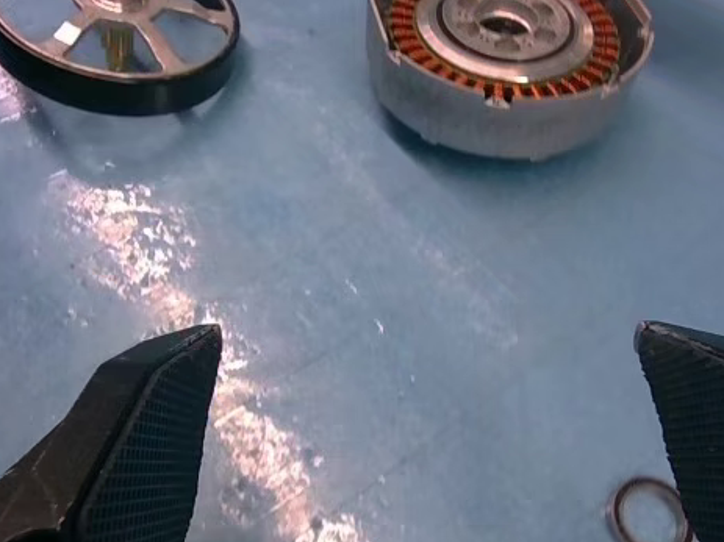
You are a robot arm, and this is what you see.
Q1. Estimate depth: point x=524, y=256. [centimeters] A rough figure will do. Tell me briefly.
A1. Looking through the camera, point x=524, y=256 is about 20cm away.

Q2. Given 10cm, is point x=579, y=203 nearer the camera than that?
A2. No.

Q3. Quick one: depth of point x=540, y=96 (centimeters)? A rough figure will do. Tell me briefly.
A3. Point x=540, y=96 lies at roughly 20cm from the camera.

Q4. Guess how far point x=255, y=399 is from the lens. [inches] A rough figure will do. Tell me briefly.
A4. Along the camera's viewing axis, point x=255, y=399 is 7in out.

